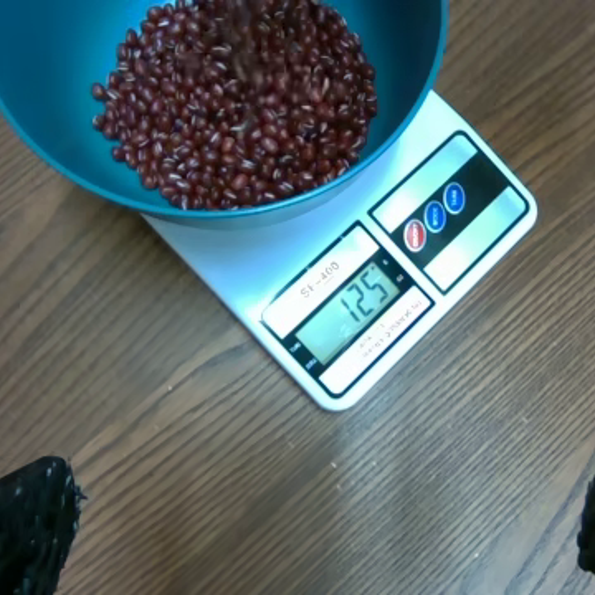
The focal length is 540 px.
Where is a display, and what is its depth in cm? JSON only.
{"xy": [357, 304], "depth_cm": 26.0}
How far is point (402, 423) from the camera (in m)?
0.266
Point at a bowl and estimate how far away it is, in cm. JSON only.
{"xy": [45, 40], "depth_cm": 21.4}
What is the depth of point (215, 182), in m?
0.231
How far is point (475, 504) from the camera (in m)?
0.261
